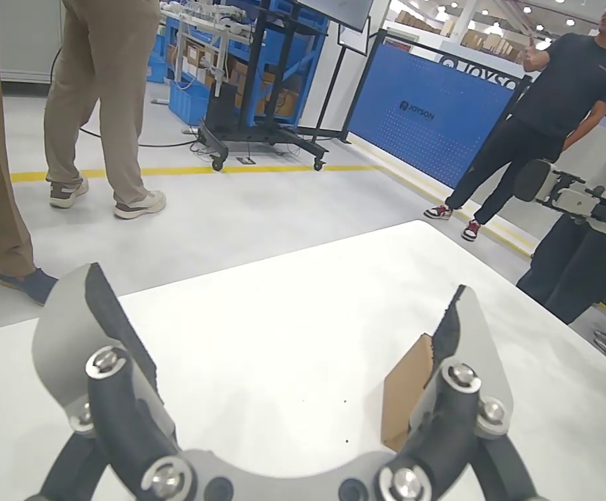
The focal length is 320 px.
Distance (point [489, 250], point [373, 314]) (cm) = 243
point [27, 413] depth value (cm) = 20
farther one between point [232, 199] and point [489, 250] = point [489, 250]
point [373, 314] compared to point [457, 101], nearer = point [373, 314]
